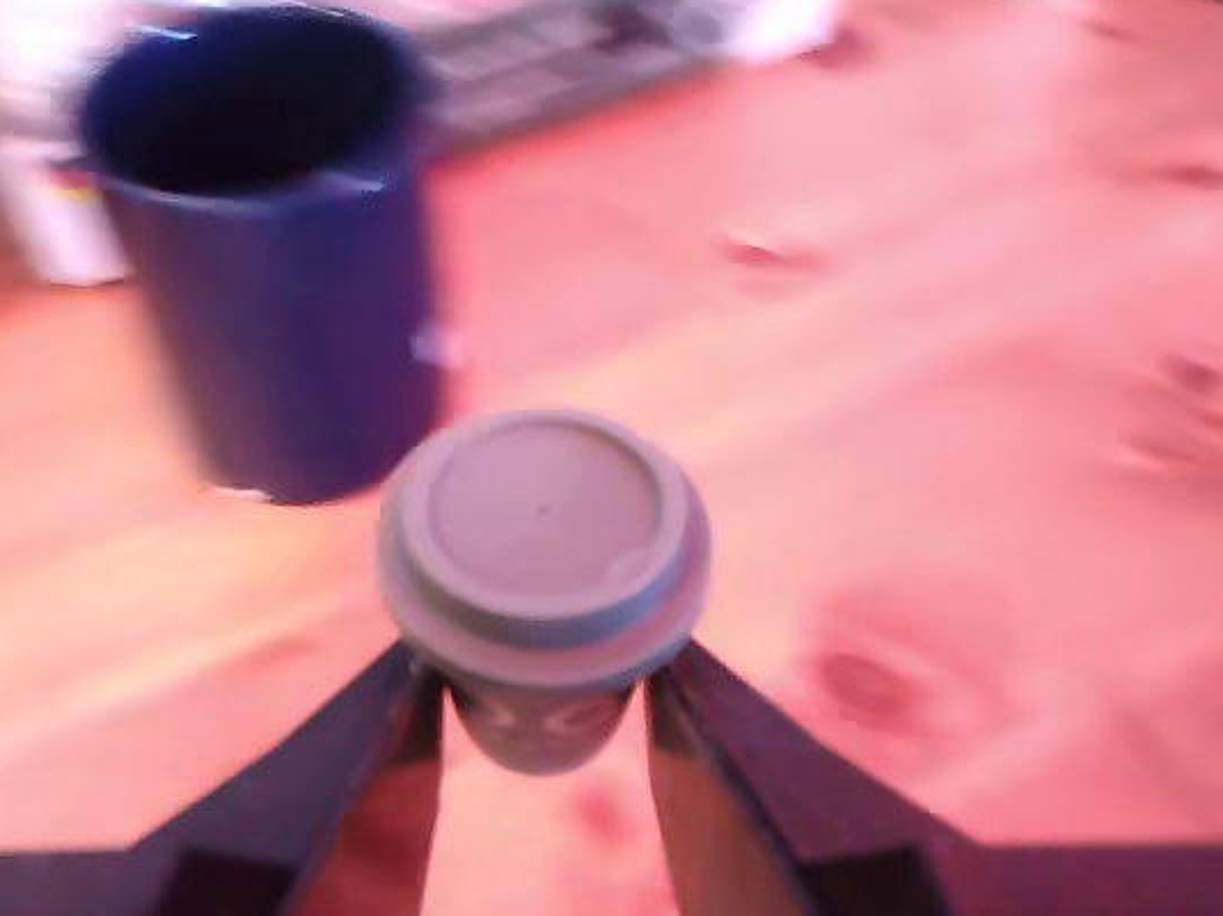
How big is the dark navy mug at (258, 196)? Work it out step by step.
Actual span ≈ 12.0 cm
Edges: (251, 7), (270, 497)
Span in pixels = √((270 − 251)² + (497 − 7)²) = 490 px
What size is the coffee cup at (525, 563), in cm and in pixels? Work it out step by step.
Actual span ≈ 3.4 cm
Edges: (404, 465), (657, 669)
Span in pixels = √((657 − 404)² + (669 − 465)²) = 325 px
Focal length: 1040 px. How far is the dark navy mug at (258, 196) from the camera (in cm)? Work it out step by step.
Distance from the camera = focal length × actual span ÷ span in pixels = 1040 × 12.0 ÷ 490 = 25.5 cm
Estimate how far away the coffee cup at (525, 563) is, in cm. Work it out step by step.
Distance from the camera = focal length × actual span ÷ span in pixels = 1040 × 3.4 ÷ 325 = 10.9 cm
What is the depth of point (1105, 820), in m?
0.212
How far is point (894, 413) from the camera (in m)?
0.287
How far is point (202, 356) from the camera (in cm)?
23.4
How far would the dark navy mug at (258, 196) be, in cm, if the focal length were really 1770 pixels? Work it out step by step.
Distance from the camera = focal length × actual span ÷ span in pixels = 1770 × 12.0 ÷ 490 = 43.3 cm
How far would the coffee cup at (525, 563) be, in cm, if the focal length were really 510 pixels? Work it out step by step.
Distance from the camera = focal length × actual span ÷ span in pixels = 510 × 3.4 ÷ 325 = 5.3 cm
